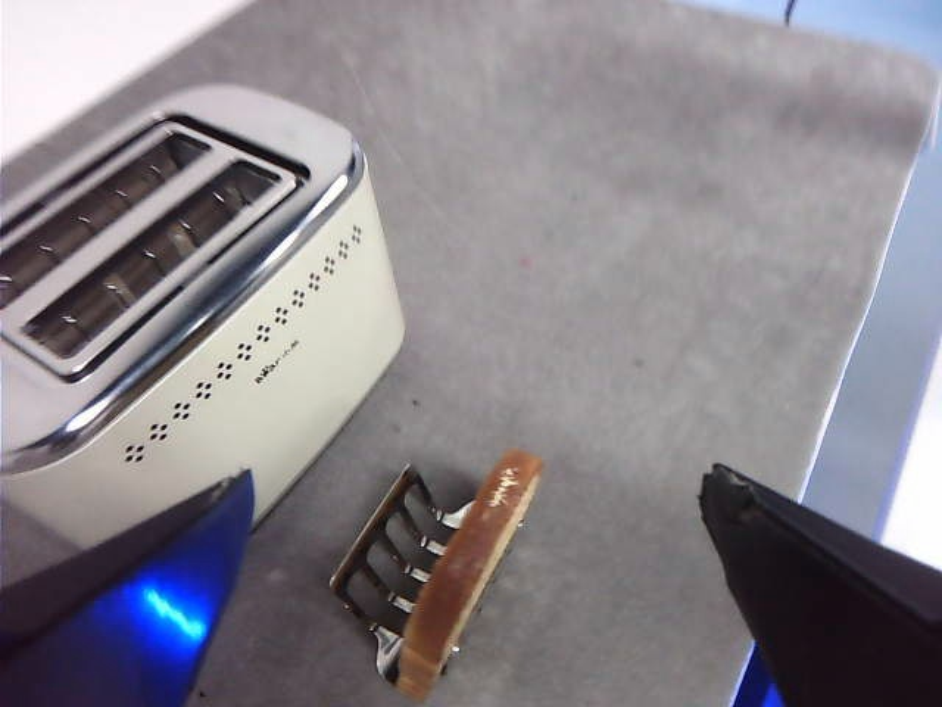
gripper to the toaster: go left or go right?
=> Left.
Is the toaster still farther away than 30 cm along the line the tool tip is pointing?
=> No.
